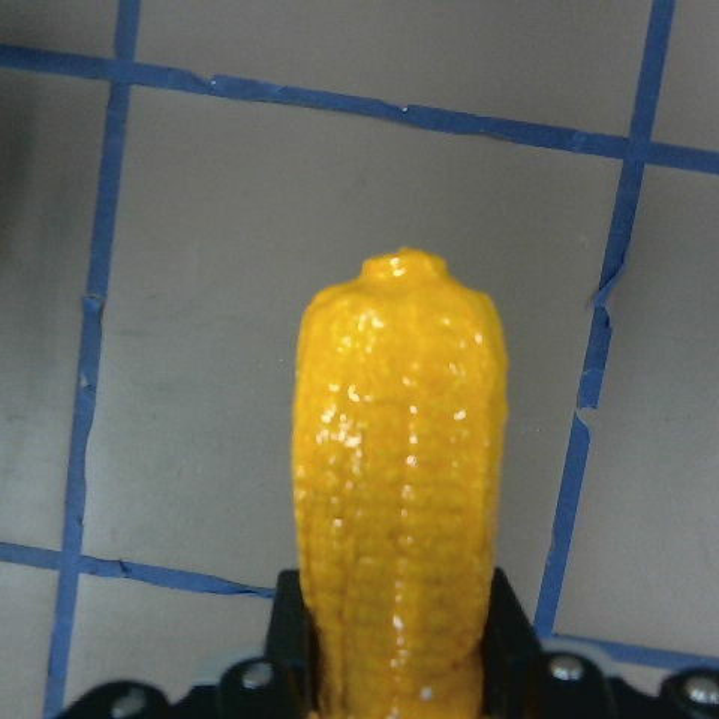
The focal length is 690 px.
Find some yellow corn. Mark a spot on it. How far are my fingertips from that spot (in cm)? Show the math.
Where the fingertips would meet: at (391, 615), depth ≈ 16.0 cm
Yellow corn: at (397, 480), depth ≈ 13.1 cm
Ahead = object depth - fingertip depth = 13.1 - 16.0 = -2.9 cm
Right of the fingertips ≈ -0.1 cm
Down from the fingertips ≈ -3.6 cm
Distance = sqrt(ahead^2 + right^2 + down^2) = sqrt((-2.9)^2 + (-0.1)^2 + (-3.6)^2) = 4.6 cm
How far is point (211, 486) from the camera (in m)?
0.335
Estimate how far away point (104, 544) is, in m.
0.341
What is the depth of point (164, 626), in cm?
34.5
